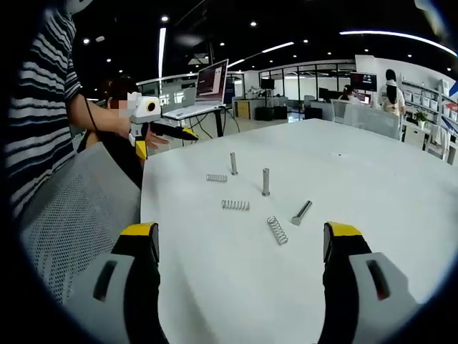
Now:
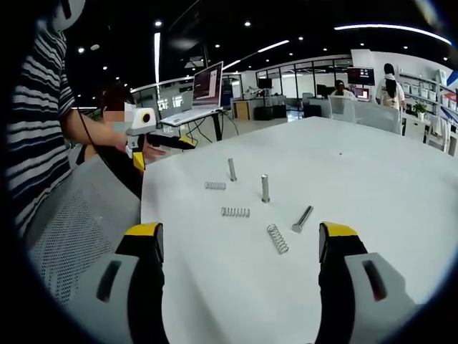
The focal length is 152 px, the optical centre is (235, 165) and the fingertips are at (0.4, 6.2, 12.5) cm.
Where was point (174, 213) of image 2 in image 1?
[174, 206]
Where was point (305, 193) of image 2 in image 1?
[304, 189]
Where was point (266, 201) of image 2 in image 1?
[266, 194]
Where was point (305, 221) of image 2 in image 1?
[304, 214]
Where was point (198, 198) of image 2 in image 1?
[199, 190]
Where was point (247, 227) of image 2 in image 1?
[247, 220]
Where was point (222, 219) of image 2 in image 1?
[221, 212]
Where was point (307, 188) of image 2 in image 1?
[306, 184]
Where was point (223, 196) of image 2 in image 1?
[224, 188]
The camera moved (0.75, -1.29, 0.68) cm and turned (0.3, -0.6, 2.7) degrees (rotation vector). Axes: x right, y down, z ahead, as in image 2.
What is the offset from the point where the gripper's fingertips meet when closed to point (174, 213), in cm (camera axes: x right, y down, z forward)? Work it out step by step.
Same point in image 1: (174, 206)
Lens distortion: small
With the camera's turn undone = (174, 206) rotated by (-0.3, 0.6, -2.7) degrees = (178, 209)
Disparity in x = 178 - 174 = 4 px, too small to triangulate
Depth ~ 30.0 cm
Right of the camera ~ -13.1 cm
Down from the camera ~ 10.3 cm
Offset = (right, down, depth) - fingertips = (-13.1, 10.3, 30.0) - (0.4, 6.2, 12.5) = (-13.5, 4.1, 17.5) cm
Between the fingers? no
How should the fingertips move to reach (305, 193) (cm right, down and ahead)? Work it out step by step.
Same point in image 1: (304, 189)
Lens distortion: small
With the camera's turn undone = (304, 189) rotated by (-0.3, 0.6, -2.7) degrees = (307, 187)
Disparity in y = 187 - 193 = -6 px, too small to triangulate
Depth ~ 30.6 cm
Right of the camera ~ 15.6 cm
Down from the camera ~ 6.2 cm
Offset = (right, down, depth) - fingertips = (15.6, 6.2, 30.6) - (0.4, 6.2, 12.5) = (15.2, 0.0, 18.1) cm
Between the fingers? no
